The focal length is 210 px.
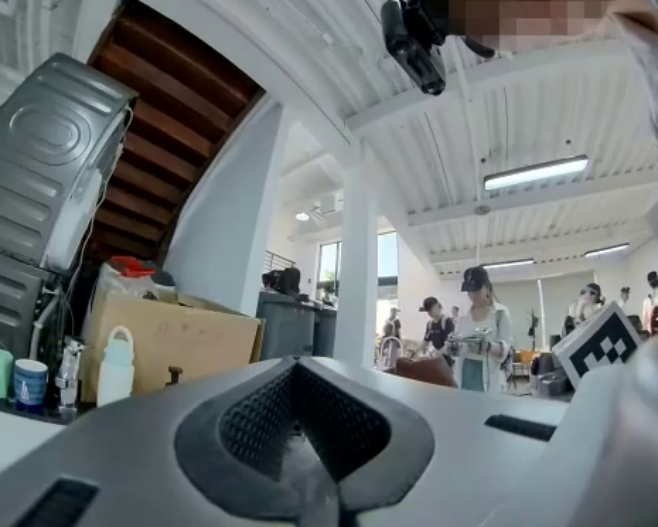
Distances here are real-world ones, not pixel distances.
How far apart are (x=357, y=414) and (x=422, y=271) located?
5331 mm

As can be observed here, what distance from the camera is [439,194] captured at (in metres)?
2.874

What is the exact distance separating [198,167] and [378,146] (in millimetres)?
1865

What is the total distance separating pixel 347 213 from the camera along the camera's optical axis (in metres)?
1.898

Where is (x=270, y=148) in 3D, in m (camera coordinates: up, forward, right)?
(0.774, 1.274, -0.368)

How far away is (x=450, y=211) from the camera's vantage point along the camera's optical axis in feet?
10.026

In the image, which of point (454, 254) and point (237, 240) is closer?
point (237, 240)

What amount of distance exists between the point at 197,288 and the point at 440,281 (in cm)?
500.5

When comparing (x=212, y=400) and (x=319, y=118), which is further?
(x=319, y=118)

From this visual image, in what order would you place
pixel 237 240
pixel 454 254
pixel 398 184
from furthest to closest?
pixel 454 254
pixel 398 184
pixel 237 240

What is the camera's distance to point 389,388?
8.1 cm

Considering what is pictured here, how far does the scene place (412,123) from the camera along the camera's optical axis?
5.979ft

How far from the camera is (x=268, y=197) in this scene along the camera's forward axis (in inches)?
46.02

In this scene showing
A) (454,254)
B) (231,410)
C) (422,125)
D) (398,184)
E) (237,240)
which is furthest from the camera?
(454,254)

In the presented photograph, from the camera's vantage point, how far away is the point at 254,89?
139.4cm

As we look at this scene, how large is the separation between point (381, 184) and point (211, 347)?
2552 mm

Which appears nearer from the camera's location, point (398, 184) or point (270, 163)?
point (270, 163)

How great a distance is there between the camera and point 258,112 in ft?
5.552

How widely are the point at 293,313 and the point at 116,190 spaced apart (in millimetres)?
2013

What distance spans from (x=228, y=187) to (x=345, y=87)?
1.301 metres

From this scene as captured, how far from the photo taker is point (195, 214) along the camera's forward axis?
72.22 inches

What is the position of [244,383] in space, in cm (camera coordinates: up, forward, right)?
(-5.2, 8.0, -3.5)

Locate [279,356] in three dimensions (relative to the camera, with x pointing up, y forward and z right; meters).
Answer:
(-0.564, 1.208, -0.285)
